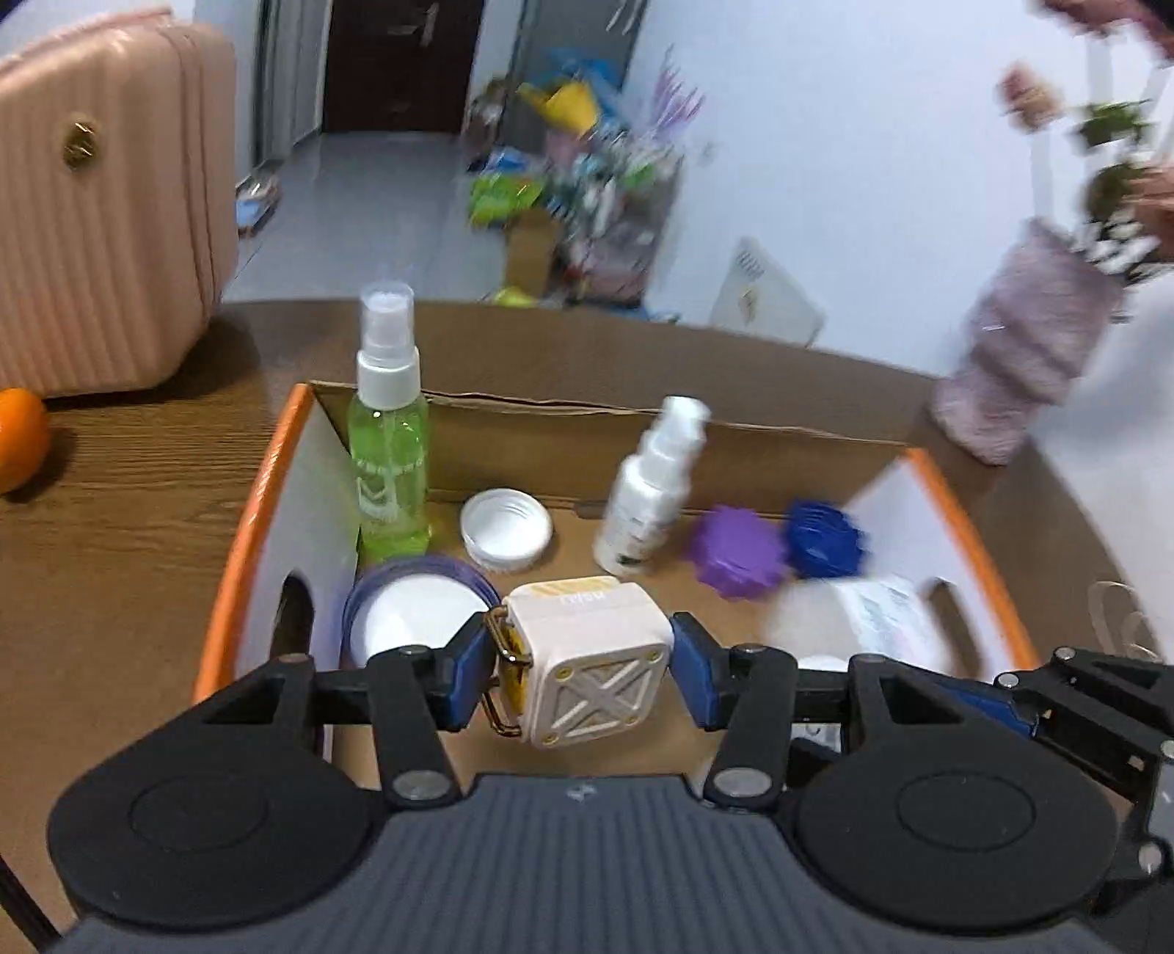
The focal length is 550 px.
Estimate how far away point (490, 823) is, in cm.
5.3
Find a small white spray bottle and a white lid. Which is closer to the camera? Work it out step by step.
Small white spray bottle: pixel (654, 491), depth: about 21.7 cm
White lid: pixel (505, 529), depth: about 24.5 cm
Depths: 21.7 < 24.5
Closer: small white spray bottle
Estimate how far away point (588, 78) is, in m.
1.763
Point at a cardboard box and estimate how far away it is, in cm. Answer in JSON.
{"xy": [248, 530], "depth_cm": 15.1}
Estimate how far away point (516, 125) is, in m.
2.263
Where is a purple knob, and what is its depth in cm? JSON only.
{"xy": [730, 550], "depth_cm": 26.0}
